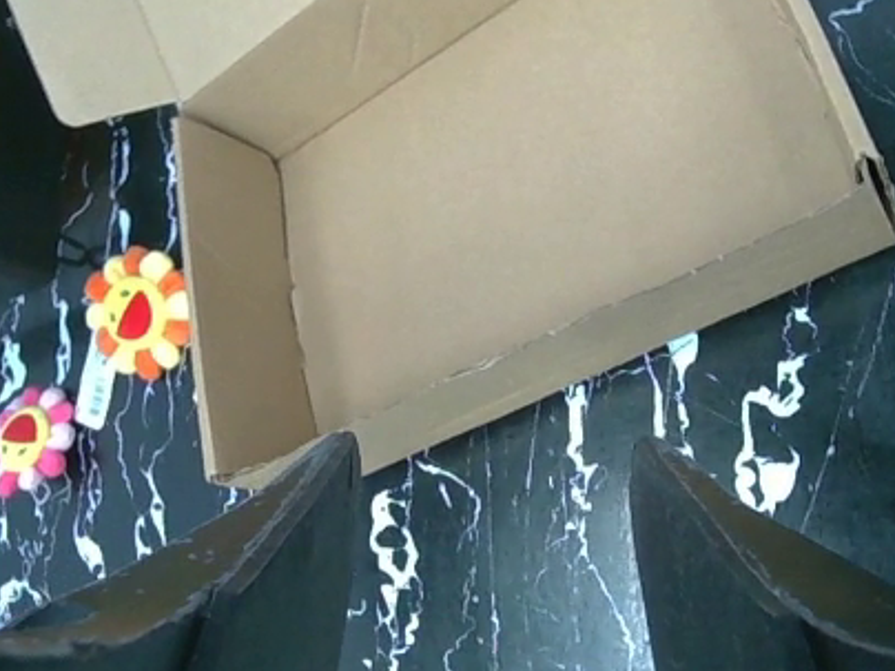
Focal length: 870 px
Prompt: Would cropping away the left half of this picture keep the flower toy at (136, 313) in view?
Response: No

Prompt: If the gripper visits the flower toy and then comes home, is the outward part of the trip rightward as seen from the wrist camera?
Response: No

